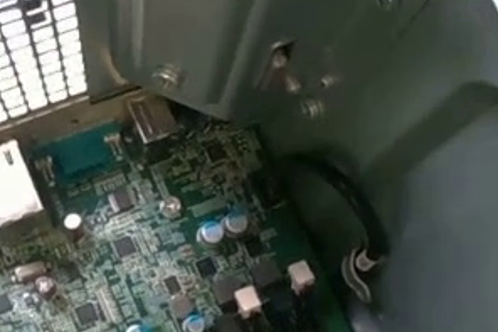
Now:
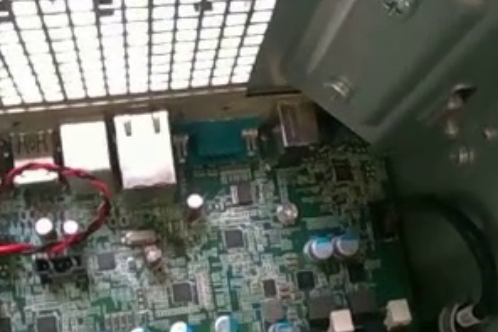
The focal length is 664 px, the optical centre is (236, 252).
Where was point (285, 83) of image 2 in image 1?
[125, 81]
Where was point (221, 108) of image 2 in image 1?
[71, 122]
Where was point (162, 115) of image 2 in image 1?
[11, 146]
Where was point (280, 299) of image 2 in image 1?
[185, 293]
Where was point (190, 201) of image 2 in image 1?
[68, 222]
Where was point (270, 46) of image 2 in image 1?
[94, 49]
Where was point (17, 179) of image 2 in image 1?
out of view
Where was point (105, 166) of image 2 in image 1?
out of view
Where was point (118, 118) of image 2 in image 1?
out of view
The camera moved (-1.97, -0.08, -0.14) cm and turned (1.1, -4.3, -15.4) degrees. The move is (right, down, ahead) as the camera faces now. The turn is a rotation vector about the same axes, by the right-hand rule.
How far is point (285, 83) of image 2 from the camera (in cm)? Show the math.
In image 1: (125, 81)
Lens distortion: small
With the camera's turn undone = (125, 81) rotated by (-1.1, 4.3, 15.4) degrees = (222, 79)
Shift in x = 222 - 285 = -63 px
Pixels from centre = 222 - 236 = -14 px
Depth = (focal length * move right - pixels from centre * move ahead) / shift = (664 * (-1.97) - (-14) * (-0.14)) / (-63) = (-1308.08 - 1.96) / (-63) = -1310.04 / (-63) = 20.8 cm
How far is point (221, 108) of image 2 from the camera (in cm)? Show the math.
In image 1: (71, 122)
Lens distortion: small
With the camera's turn undone = (71, 122) rotated by (-1.1, 4.3, 15.4) degrees = (161, 105)
Shift in x = 161 - 221 = -60 px
Pixels from centre = 161 - 236 = -75 px
Depth = (focal length * move right - pixels from centre * move ahead) / shift = (664 * (-1.97) - (-75) * (-0.14)) / (-60) = (-1308.08 - 10.5) / (-60) = -1318.58 / (-60) = 22.0 cm
